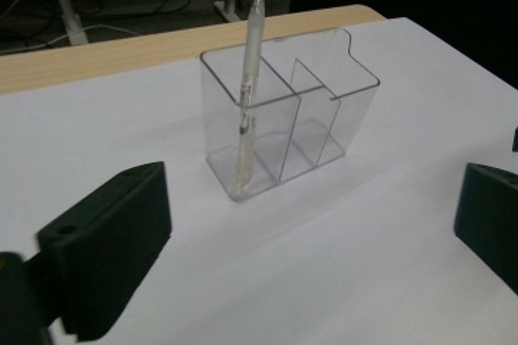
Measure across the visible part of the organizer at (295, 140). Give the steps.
Real size ≈ 11.2 cm
Edges: (278, 40), (302, 173)
Size in pixels = √((302 − 278)² + (173 − 40)²) = 135 px
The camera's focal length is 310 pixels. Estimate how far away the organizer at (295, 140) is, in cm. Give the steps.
Distance = focal length × real size / size in pixels = 310 × 11.2 / 135 = 25.7 cm
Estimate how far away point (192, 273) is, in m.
0.219
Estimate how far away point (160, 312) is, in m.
0.200
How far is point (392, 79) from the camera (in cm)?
42.2
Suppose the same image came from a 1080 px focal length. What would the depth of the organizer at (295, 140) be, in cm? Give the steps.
Distance = focal length × real size / size in pixels = 1080 × 11.2 / 135 = 89.6 cm
